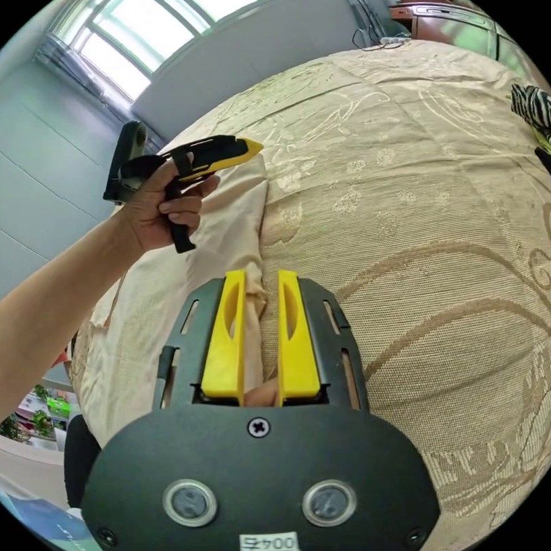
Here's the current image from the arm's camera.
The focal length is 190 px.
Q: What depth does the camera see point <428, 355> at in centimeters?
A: The depth is 11.4 cm.
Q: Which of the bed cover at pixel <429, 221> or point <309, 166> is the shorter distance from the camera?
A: The bed cover at pixel <429, 221>, it seems.
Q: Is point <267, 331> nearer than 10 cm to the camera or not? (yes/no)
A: No.
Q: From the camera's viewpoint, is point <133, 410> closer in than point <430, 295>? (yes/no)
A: No.
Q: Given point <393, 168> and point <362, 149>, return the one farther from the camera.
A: Point <362, 149> sits farther back.
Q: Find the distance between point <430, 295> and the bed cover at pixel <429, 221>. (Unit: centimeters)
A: Close to 7.8 cm.
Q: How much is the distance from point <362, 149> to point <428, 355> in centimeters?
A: ~27.8 cm
